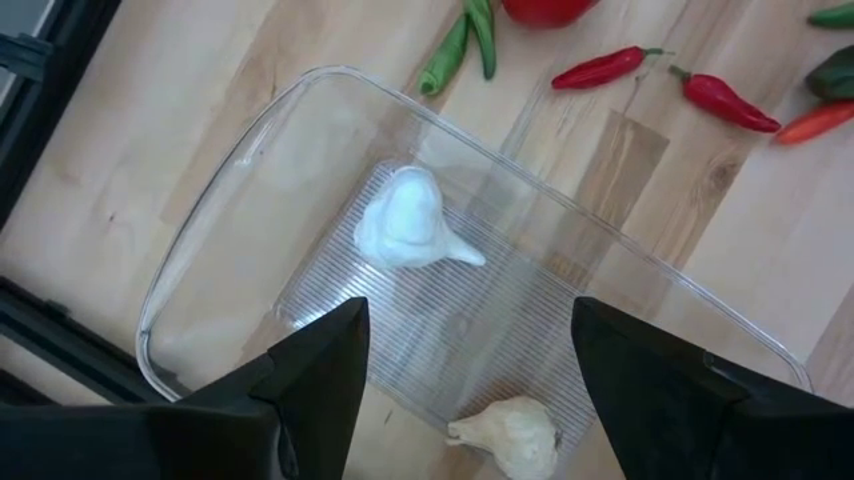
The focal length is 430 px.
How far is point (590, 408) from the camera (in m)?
0.261
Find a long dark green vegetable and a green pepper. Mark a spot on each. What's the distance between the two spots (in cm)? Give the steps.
Long dark green vegetable: pixel (446, 60), depth ~ 26.3 cm
Green pepper: pixel (831, 78), depth ~ 23.8 cm
Gap in the image plane ~ 21.4 cm
Depth gap = 26.3 - 23.8 = 2.5 cm
Total distance = sqrt(gap in the image plane**2 + depth gap**2) = sqrt(21.4**2 + 2.5**2) = 21.5 cm
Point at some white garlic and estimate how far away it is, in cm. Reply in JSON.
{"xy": [511, 428], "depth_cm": 22.6}
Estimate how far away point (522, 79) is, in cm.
26.7
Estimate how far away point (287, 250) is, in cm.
27.7
